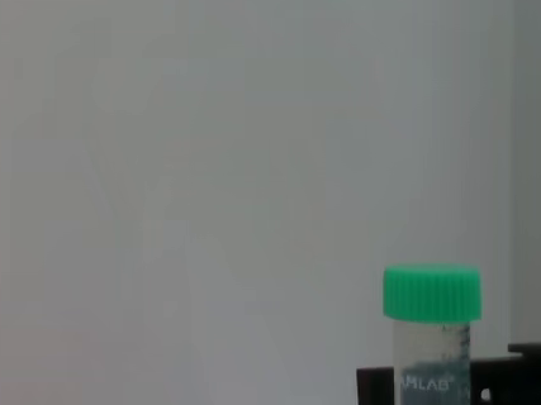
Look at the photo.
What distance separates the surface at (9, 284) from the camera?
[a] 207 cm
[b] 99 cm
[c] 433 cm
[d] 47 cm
d
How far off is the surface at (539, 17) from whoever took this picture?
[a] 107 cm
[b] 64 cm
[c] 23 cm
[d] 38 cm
a
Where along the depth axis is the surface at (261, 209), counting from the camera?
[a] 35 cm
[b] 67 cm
b
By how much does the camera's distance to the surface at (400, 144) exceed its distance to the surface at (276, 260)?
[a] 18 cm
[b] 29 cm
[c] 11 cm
a
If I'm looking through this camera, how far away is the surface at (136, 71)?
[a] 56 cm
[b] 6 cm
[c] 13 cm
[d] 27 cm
a
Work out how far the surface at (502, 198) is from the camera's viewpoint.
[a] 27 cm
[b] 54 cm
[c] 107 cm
c
